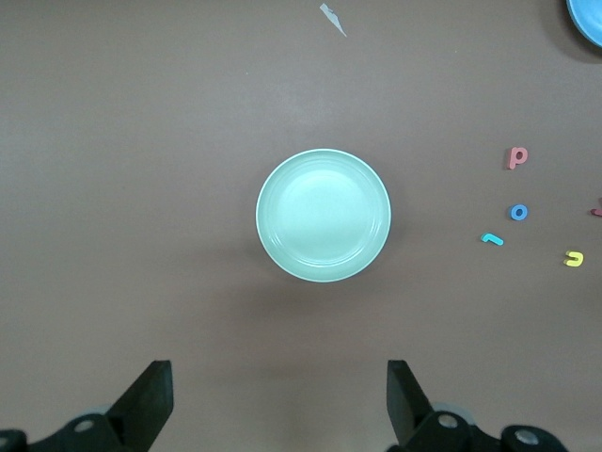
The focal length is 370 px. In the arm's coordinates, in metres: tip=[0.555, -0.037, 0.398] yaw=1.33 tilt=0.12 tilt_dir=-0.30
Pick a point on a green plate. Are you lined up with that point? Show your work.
Green plate: pixel (323, 218)
Going straight down, the gripper lands at: (299, 216)
Offset right in the picture ≈ 0.036 m
Offset up in the picture ≈ -0.005 m
Picture right, in the arm's axes = (cos(yaw), sin(yaw)) = (cos(1.33), sin(1.33)) = (0.238, 0.971)
Picture up, in the arm's axes = (-sin(yaw), cos(yaw)) = (-0.971, 0.238)
Move = offset right · picture right + offset up · picture up = 0.036 · (0.238, 0.971) + (-0.005) · (-0.971, 0.238) = (0.013, 0.034) m
Goal = tip + move = (0.555, -0.037) + (0.013, 0.034) = (0.568, -0.003) m
Length of the move = √(0.013² + 0.034²) = 0.036 m
Lined up (within 0.02 m)? 0.036 ≥ 0.02, so no
